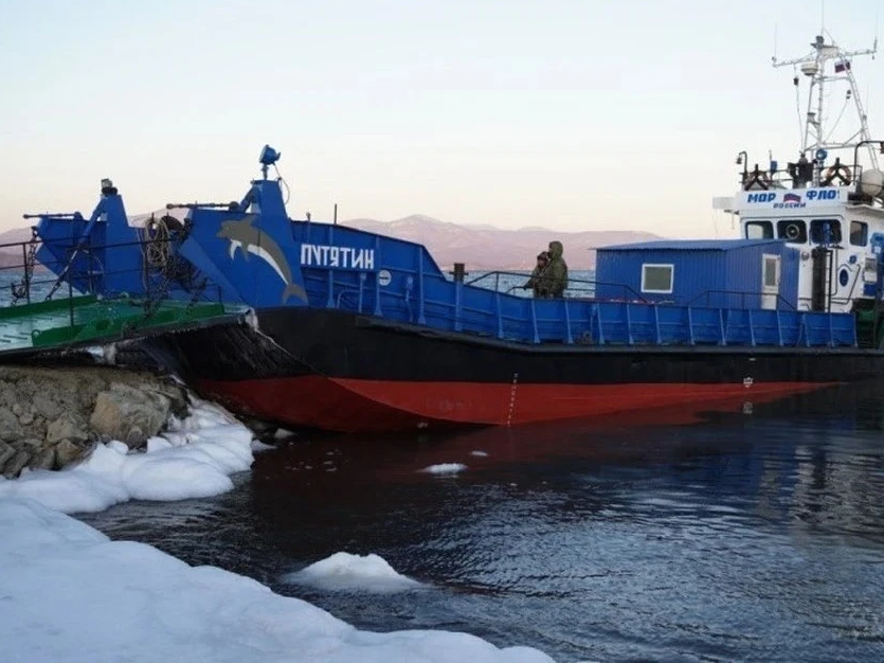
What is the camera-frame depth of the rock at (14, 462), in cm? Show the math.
Opposite edges: (4, 476), (28, 452)
Real span parallel to the image plane ≈ 32.2 cm
Apparent span = √((28 - 4)² + (476 - 452)²) = 34 px
Focal length ≈ 970 px
Depth = focal length × real span / apparent span = 970 × 32.2 / 34 = 918.6 cm
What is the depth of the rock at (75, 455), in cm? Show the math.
Opposite edges: (55, 449), (91, 449)
Real span parallel to the image plane ≈ 36.9 cm
Apparent span = 91 - 55 = 36 px
Depth = focal length × real span / apparent span = 970 × 36.9 / 36 = 994.2 cm
